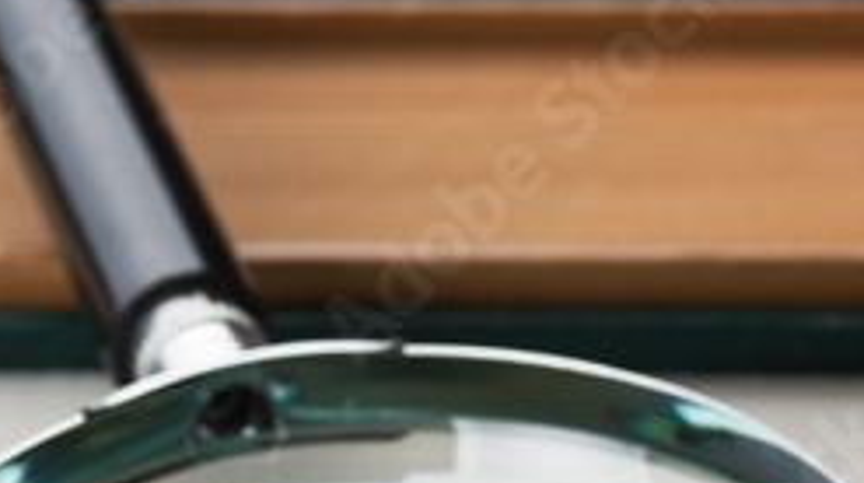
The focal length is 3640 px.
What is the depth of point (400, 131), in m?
0.46
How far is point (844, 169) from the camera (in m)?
0.44
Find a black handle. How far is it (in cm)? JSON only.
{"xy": [75, 92], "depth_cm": 42.4}
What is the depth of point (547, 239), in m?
0.42
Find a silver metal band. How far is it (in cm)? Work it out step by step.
Pixel: (190, 334)
Edge pixels: (131, 348), (257, 323)
Apparent span = √((257 − 131)² + (348 − 323)²) = 128 px
Actual span ≈ 1.3 cm
Distance = focal length × actual span ÷ apparent span = 3640 × 1.3 ÷ 128 = 37.0 cm
